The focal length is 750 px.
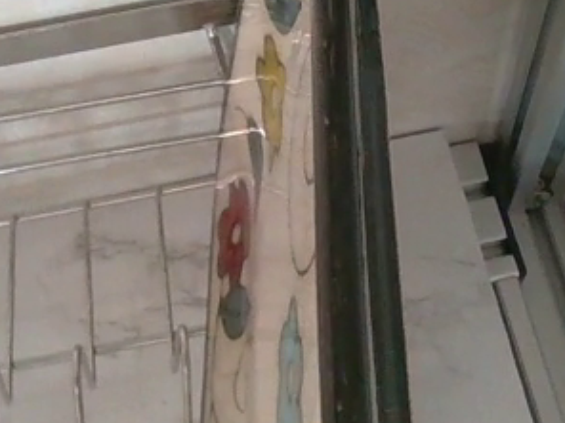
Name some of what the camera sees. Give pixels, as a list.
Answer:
- flowered plate [340, 10]

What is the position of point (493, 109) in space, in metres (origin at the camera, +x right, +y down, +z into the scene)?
(0.094, -0.046, 0.327)

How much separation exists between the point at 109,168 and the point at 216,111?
5.5 centimetres

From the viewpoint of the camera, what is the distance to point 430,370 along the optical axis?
297mm

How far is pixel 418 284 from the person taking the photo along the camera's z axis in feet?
1.017

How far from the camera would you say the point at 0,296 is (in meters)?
0.333

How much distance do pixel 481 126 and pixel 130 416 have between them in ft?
0.637

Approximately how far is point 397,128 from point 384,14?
7.9 cm

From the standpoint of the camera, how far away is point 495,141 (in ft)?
1.125

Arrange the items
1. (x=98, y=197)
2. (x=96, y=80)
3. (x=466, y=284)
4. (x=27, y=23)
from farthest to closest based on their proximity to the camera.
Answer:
(x=98, y=197) > (x=466, y=284) > (x=96, y=80) > (x=27, y=23)

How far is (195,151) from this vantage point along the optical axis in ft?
1.036

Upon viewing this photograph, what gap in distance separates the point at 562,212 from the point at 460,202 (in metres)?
0.061

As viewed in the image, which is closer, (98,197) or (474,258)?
(474,258)

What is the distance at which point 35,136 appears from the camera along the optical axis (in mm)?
292

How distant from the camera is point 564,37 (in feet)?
0.820

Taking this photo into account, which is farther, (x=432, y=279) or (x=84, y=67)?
(x=432, y=279)

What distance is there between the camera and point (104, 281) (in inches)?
12.94

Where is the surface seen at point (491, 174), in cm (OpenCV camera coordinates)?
(9.9, -1.8, 34.6)
